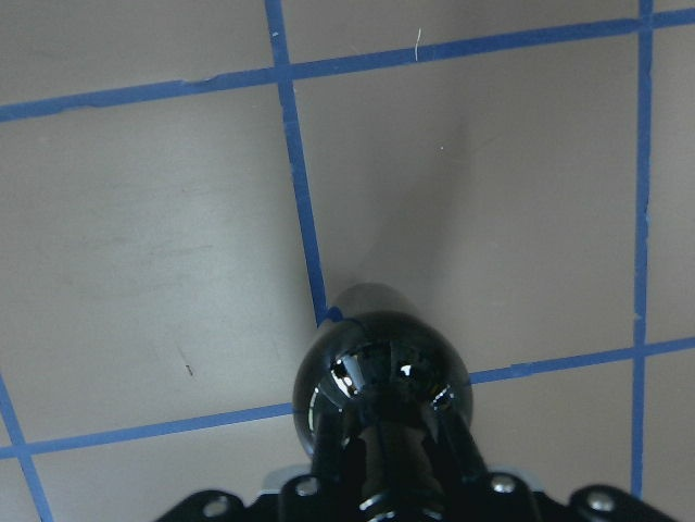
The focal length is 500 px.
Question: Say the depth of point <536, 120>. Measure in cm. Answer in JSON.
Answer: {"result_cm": 34}

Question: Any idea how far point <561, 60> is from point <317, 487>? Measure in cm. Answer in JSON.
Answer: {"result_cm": 32}

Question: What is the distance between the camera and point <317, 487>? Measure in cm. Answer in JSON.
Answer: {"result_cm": 11}

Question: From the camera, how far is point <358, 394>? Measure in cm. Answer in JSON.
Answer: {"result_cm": 18}

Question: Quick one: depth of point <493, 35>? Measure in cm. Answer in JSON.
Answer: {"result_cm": 33}

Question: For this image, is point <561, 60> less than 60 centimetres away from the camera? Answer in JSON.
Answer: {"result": true}

